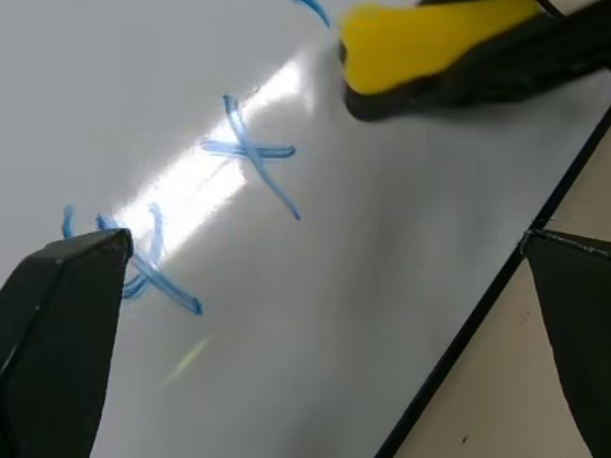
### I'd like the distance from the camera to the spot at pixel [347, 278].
7.5 in.

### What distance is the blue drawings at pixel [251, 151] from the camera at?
7.6 in.

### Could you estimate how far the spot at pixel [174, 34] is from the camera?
7.8 in.

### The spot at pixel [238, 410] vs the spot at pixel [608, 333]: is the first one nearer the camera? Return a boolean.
False

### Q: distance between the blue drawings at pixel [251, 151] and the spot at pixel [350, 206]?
1.5 in.

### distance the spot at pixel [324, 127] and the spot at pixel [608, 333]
5.3 in.

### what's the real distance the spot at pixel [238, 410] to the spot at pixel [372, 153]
3.8 in.

